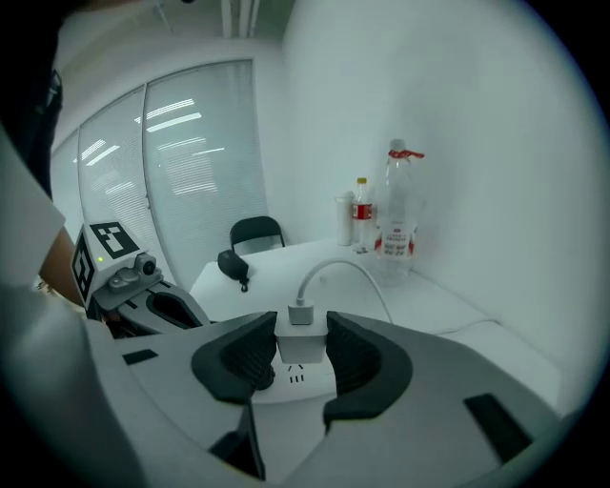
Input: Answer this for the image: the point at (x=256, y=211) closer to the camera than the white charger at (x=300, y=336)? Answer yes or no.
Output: No
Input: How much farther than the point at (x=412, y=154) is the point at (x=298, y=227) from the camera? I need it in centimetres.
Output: Approximately 104.7 centimetres
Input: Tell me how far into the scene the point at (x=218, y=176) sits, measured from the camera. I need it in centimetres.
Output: Approximately 108.7 centimetres
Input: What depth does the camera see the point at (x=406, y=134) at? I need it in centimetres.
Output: Approximately 24.6 centimetres
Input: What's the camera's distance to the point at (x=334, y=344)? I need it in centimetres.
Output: Approximately 8.2 centimetres
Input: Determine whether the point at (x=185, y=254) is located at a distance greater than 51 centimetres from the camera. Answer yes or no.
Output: Yes
